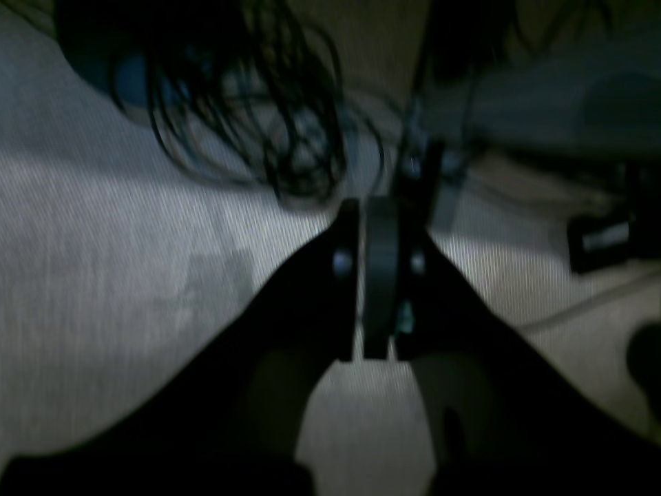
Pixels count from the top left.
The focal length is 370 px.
Could you estimate how far point (36, 440) is from the camera? Roughly is fine. Don't use digits.
Thirty-four inches.
What's the depth to point (121, 384)? Roughly is fine. Don't use digits.
Thirty-two inches.
How far back from the lens is point (100, 415)? Roughly is fine. Don't use digits.
Thirty-three inches.
depth from camera for point (398, 381)
Roughly is fine. Don't use digits.
Thirty-three inches.
How much distance separates the camera from point (504, 243)? Roughly is fine. Don't use digits.
Twenty-nine inches.
Hey, which is nearer the camera, point (58, 157) or point (34, 359)?
Point (58, 157).
